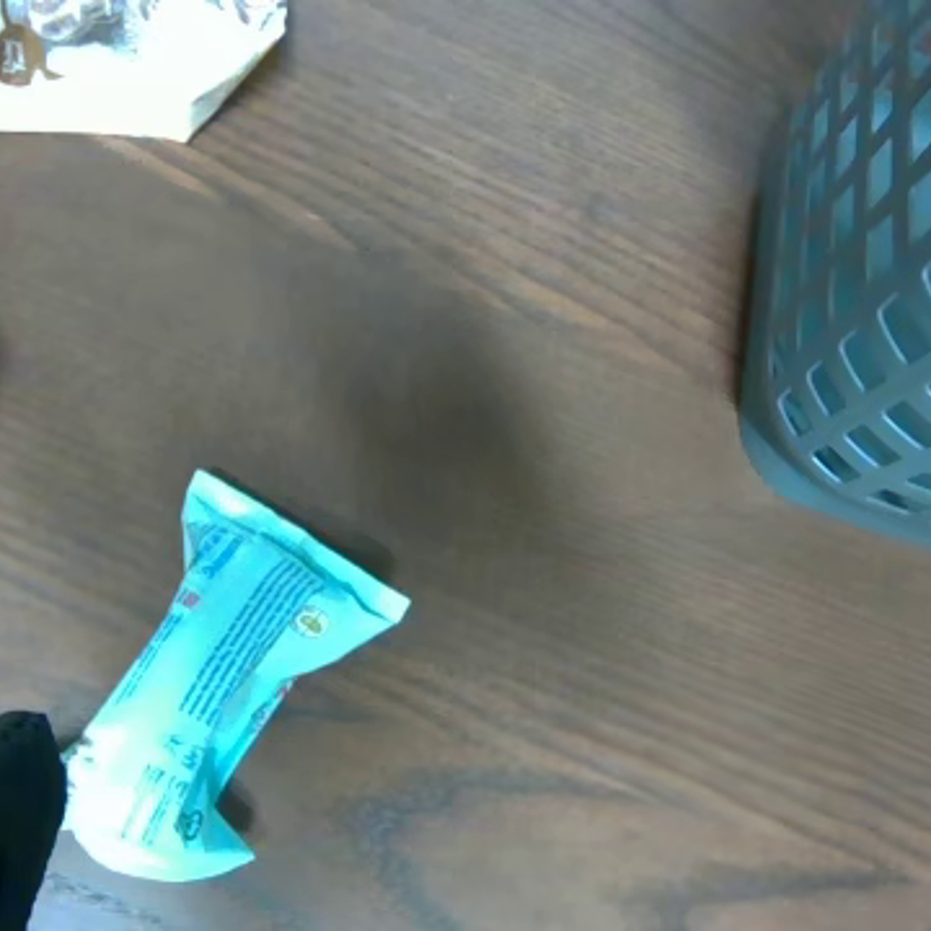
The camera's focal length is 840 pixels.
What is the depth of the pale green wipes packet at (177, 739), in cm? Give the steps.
Physical size ≈ 11.3 cm
Edge pixels: (101, 863), (306, 533)
Size in the image = √((306 - 101)² + (863 - 533)²) = 388 px
Depth = focal length · physical size / size in the image = 840 · 11.3 / 388 = 24.5 cm
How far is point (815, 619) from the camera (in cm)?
35.1
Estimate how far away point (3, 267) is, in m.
0.318
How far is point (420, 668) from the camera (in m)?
0.303
